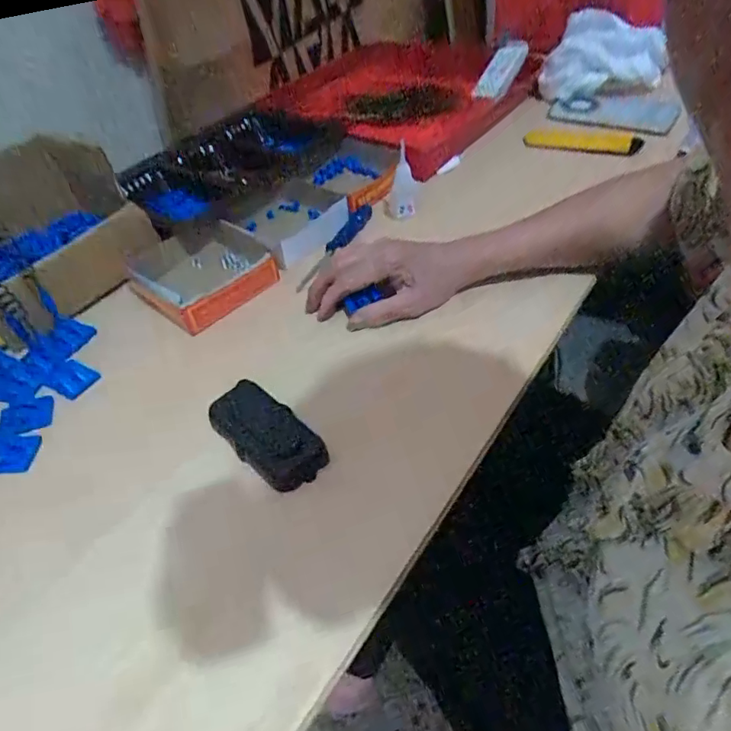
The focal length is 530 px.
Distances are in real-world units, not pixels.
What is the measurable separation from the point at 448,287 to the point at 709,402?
27.7cm

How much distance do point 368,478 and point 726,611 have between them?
35.1 centimetres

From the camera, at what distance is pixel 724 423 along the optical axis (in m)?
0.263

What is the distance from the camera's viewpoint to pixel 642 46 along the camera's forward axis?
0.815 meters

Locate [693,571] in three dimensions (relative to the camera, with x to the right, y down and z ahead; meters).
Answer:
(0.145, 0.091, 0.235)

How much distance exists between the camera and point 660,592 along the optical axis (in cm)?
25.3

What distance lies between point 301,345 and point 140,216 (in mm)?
211

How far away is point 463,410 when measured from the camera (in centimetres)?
53.8

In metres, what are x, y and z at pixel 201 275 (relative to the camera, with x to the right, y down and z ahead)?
(-0.184, -0.101, 0.598)

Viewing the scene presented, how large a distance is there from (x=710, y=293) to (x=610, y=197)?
0.209 metres

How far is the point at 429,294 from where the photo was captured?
519 mm

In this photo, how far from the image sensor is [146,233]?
54.6cm

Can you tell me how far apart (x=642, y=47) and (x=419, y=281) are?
2.059 feet

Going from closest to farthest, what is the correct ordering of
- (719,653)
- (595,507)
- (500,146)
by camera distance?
(719,653)
(595,507)
(500,146)

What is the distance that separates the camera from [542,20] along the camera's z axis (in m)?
0.882

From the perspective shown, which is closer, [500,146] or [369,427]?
[369,427]

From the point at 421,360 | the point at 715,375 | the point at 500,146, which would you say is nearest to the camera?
the point at 715,375

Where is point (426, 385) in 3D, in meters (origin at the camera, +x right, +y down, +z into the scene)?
(0.060, 0.020, 0.522)

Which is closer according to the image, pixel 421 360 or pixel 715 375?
pixel 715 375

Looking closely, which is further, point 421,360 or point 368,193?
point 368,193

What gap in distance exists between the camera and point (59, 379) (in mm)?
486

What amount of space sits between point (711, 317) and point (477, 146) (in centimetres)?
51.1

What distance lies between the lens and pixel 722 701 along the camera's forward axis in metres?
0.182
